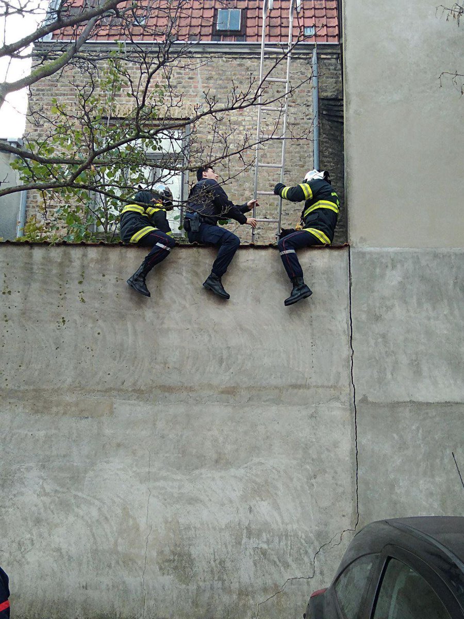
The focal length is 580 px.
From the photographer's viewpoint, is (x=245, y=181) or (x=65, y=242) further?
(x=245, y=181)

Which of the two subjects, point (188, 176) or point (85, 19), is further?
point (188, 176)

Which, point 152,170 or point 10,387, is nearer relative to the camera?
point 10,387

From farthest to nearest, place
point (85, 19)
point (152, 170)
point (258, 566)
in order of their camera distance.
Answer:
point (152, 170) > point (85, 19) > point (258, 566)

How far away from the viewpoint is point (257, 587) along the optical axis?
5.63 metres

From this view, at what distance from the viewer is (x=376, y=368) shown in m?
6.12

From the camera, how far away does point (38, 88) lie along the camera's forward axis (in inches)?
408

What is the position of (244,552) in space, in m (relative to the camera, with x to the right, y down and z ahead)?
(0.12, 2.38, 5.70)

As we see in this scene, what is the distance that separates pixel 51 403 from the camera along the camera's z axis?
6.11 m

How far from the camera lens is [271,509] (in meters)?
5.79

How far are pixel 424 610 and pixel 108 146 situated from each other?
5.26m

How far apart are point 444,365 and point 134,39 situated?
26.5 ft

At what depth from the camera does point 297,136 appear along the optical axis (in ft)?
32.8

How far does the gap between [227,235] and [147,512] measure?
299 centimetres

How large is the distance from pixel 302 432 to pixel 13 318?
10.9ft

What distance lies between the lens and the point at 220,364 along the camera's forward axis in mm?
6176

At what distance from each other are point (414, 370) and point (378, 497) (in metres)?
1.35

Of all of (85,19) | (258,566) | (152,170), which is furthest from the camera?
(152,170)

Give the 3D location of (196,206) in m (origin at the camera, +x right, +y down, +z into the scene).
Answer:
(-0.42, -1.23, 6.93)

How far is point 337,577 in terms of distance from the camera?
11.0 feet

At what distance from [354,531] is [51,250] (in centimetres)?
435

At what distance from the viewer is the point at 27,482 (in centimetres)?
591

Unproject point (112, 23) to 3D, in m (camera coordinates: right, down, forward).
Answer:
(-2.11, -5.04, 10.26)
